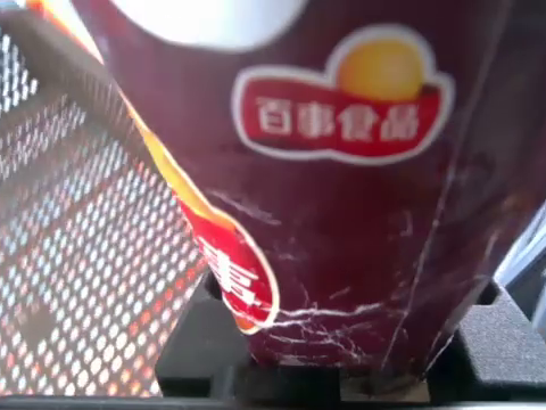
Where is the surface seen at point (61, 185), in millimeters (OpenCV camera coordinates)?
(-197, -18, 368)

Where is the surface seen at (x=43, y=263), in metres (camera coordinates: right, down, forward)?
(-0.191, 0.049, 0.328)

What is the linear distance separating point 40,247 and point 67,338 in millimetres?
92

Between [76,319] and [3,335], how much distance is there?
2.25 inches

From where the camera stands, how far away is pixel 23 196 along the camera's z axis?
1.212ft

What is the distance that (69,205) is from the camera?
1.163ft

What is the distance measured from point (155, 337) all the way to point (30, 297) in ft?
0.38

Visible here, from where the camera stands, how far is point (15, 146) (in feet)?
1.30

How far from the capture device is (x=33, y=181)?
37.5 cm

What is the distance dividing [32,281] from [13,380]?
0.248 ft

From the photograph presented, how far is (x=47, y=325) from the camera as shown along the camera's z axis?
0.976 feet

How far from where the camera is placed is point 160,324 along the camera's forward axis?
284mm

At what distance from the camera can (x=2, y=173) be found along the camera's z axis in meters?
0.39

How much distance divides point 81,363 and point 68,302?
0.170 ft

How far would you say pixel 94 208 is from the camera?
1.139ft

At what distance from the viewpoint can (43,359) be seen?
11.19 inches

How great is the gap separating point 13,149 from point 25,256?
0.409ft

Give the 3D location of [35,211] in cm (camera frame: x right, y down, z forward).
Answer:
(-21.5, 0.6, 35.9)
